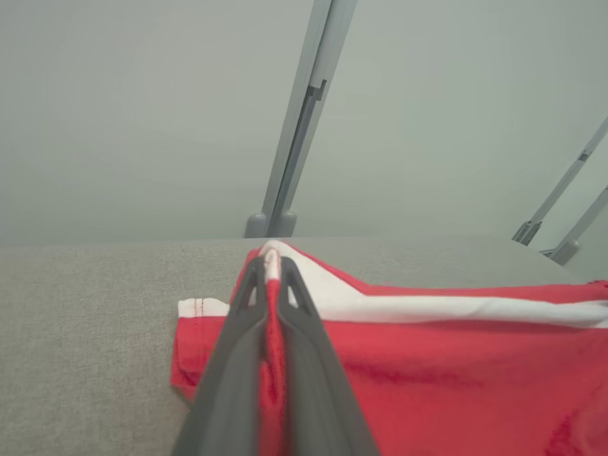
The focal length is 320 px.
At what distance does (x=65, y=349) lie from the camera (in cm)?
17.3

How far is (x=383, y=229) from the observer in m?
0.863

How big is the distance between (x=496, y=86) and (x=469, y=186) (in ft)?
0.856

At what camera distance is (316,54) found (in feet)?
1.761

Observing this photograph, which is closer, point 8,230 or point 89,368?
point 89,368

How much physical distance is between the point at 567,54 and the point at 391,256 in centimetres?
76.7

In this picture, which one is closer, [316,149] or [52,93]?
[52,93]

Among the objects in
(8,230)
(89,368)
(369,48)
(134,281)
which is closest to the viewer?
(89,368)

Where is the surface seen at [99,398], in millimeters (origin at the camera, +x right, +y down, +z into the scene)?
(-107, 90, 155)

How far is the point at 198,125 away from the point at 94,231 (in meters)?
0.246

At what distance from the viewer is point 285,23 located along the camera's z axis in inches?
18.82

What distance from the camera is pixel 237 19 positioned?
44.6cm

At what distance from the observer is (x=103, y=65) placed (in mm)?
398

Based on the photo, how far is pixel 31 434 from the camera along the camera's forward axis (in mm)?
132

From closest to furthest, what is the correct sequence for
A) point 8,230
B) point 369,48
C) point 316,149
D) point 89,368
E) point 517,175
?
1. point 89,368
2. point 8,230
3. point 369,48
4. point 316,149
5. point 517,175

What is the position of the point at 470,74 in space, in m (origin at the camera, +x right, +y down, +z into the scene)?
(0.342, -0.316, 0.693)

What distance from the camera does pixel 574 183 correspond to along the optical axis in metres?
1.083

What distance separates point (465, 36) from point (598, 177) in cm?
74.4

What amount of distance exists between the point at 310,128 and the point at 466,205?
586 mm

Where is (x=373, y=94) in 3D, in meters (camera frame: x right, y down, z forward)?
(0.129, -0.249, 0.622)

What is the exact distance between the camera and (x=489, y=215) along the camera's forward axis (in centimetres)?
104.0

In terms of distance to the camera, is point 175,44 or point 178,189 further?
point 178,189

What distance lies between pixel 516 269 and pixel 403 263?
19.8 centimetres
